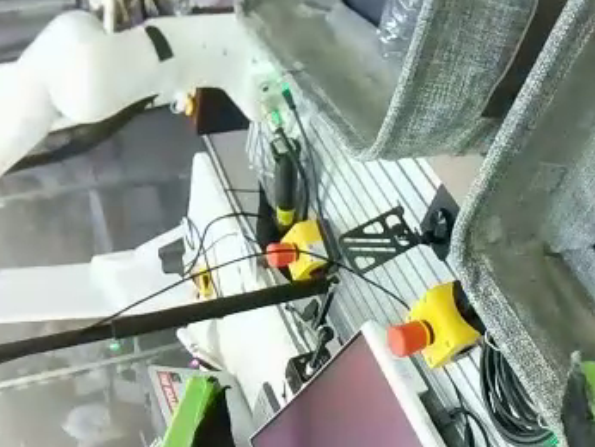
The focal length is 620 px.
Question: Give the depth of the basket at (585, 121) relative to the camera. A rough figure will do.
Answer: 31 cm.

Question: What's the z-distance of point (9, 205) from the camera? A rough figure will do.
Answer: 346 cm.

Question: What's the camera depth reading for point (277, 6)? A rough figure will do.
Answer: 55 cm.

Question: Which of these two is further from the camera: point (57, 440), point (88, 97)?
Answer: Point (57, 440).

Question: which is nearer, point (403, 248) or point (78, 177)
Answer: Point (403, 248).

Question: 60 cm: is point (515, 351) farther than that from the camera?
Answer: No.

